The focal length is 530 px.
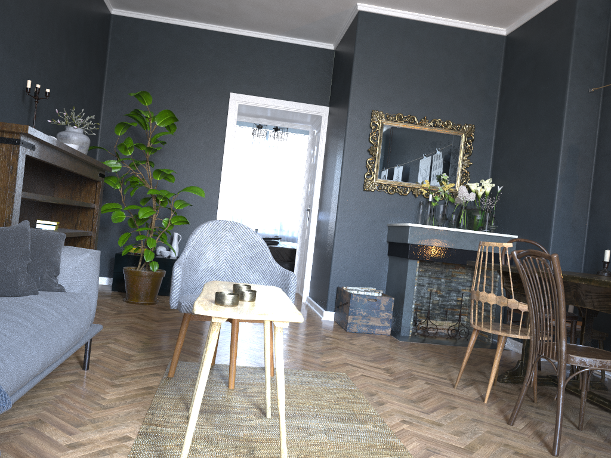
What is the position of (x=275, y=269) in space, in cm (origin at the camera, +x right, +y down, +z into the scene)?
(-16, 17, 288)

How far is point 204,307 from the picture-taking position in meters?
1.49

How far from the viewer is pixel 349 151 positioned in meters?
5.02

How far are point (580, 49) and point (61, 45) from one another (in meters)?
4.16

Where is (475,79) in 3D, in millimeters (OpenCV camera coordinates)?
(1672, -1556, 5192)

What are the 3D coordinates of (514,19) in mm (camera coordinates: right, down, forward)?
(1955, -2046, 4961)

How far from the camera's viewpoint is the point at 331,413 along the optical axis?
2.34m

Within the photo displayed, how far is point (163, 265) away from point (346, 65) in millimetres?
2741

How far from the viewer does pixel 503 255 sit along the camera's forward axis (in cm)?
371

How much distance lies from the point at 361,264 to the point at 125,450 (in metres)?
3.53

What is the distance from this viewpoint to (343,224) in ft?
16.5

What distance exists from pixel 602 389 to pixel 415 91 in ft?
10.0

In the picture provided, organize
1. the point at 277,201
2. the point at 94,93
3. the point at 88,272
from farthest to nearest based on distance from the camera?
the point at 277,201 → the point at 94,93 → the point at 88,272

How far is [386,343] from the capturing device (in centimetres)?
413

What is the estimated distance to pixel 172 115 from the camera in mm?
4683

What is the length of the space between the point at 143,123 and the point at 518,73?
3485 mm

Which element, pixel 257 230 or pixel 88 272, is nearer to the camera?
pixel 88 272

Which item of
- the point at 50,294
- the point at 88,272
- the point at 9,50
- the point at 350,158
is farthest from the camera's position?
the point at 350,158

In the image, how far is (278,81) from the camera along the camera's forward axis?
6047mm

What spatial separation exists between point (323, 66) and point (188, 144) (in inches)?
70.7

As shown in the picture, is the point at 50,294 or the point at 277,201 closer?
the point at 50,294

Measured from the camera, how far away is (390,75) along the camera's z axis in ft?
16.6
